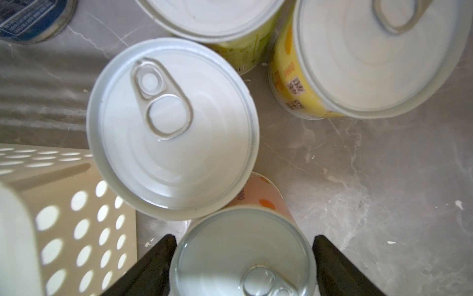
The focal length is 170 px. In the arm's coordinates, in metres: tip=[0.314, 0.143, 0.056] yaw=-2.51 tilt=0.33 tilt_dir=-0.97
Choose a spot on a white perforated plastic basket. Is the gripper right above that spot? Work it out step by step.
White perforated plastic basket: at (68, 224)
Spot straight below the gripper: (242, 243)
Error right in the picture ≈ -0.078 m
Error up in the picture ≈ 0.021 m
Picture right, in the arm's axes = (cos(yaw), sin(yaw)) = (cos(-2.51), sin(-2.51)) = (-0.807, -0.590)
Picture up, in the arm's axes = (-sin(yaw), cos(yaw)) = (0.590, -0.807)
Move = error right × picture right + error up × picture up = -0.078 × (-0.807, -0.590) + 0.021 × (0.590, -0.807) = (0.075, 0.029) m
Target = tip + move = (0.314, 0.143) + (0.075, 0.029) = (0.389, 0.172) m
Length of the move = √(0.075² + 0.029²) = 0.080 m
Lined up (within 0.02 m)? 0.080 ≥ 0.02, so no
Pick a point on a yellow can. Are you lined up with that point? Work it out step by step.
Yellow can: at (232, 26)
Spot straight below the gripper: (242, 243)
Error right in the picture ≈ -0.005 m
Error up in the picture ≈ 0.103 m
Picture right, in the arm's axes = (cos(yaw), sin(yaw)) = (cos(-2.51), sin(-2.51)) = (-0.807, -0.590)
Picture up, in the arm's axes = (-sin(yaw), cos(yaw)) = (0.590, -0.807)
Move = error right × picture right + error up × picture up = -0.005 × (-0.807, -0.590) + 0.103 × (0.590, -0.807) = (0.065, -0.080) m
Target = tip + move = (0.314, 0.143) + (0.065, -0.080) = (0.379, 0.063) m
Length of the move = √(0.065² + (-0.080)²) = 0.103 m
Lined up (within 0.02 m)? 0.103 ≥ 0.02, so no
